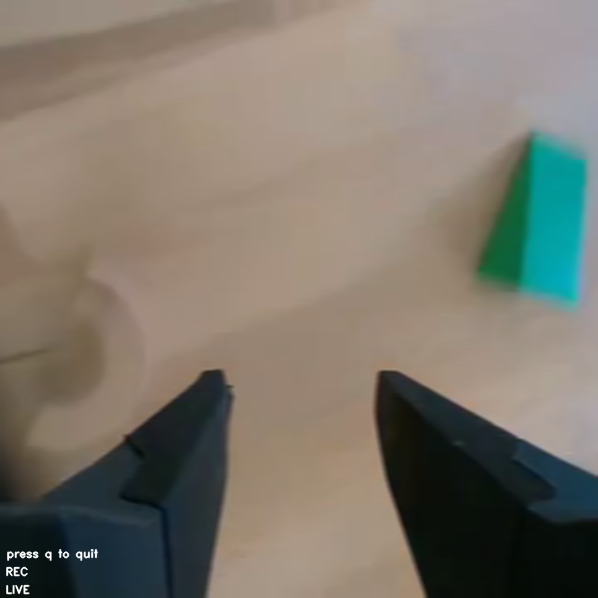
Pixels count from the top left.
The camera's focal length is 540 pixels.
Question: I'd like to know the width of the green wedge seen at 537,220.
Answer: about 1.4 inches

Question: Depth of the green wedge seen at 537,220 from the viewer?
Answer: about 8.2 inches

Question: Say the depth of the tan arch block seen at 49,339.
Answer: about 7.4 inches

